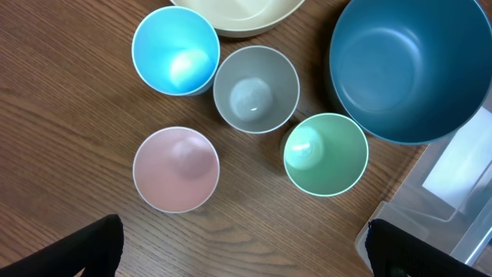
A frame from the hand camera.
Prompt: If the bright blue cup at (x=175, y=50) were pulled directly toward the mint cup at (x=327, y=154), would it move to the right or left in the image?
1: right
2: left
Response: 1

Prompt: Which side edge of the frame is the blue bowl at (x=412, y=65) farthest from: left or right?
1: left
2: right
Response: 1

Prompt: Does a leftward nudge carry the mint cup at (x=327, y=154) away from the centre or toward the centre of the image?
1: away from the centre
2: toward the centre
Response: 2

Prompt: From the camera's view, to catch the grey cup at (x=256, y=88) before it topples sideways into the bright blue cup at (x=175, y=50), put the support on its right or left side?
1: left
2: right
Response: 1

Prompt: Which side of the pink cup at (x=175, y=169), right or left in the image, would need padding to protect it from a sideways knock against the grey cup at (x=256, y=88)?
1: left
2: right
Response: 2

